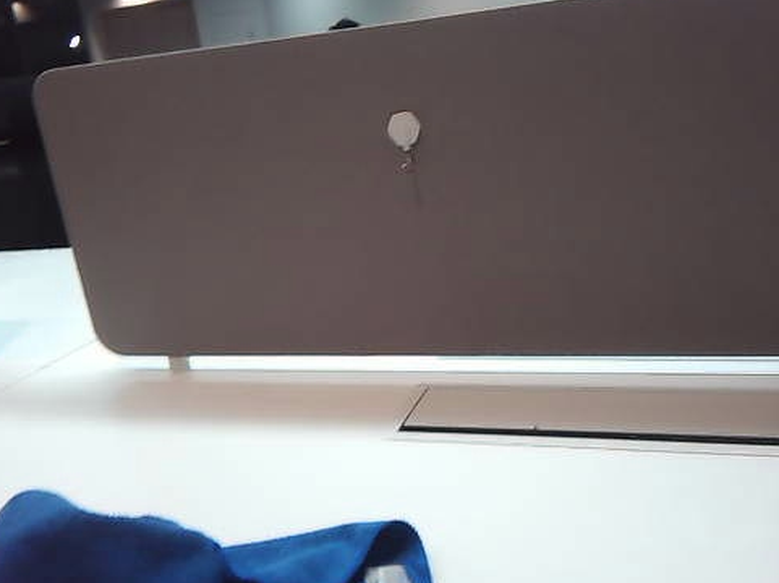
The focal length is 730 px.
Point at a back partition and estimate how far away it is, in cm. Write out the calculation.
Pixel: (549, 172)
Edges: (485, 13), (485, 353)
Apparent span = 353 - 13 = 340 px
Physical span: about 31.8 cm
Depth = focal length * physical span / apparent span = 730 * 31.8 / 340 = 68.3 cm
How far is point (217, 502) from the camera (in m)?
0.577
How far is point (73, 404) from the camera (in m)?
0.809
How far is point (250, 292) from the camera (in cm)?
79.9
